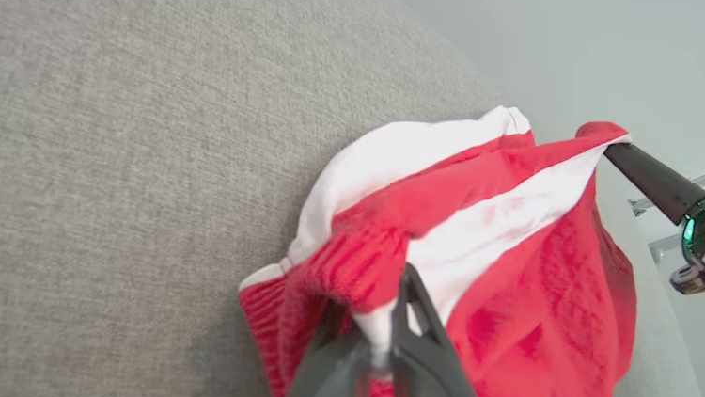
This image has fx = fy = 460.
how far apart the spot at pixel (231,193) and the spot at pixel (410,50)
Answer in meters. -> roughly 0.209 m
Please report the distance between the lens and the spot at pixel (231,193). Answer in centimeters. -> Estimated at 16.1 cm.
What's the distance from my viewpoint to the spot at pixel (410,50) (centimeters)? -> Around 32.6 cm.
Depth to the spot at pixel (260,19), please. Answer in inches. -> Roughly 8.6 in from the viewpoint.
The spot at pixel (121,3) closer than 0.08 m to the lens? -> no
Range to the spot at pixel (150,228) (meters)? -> Around 0.137 m.
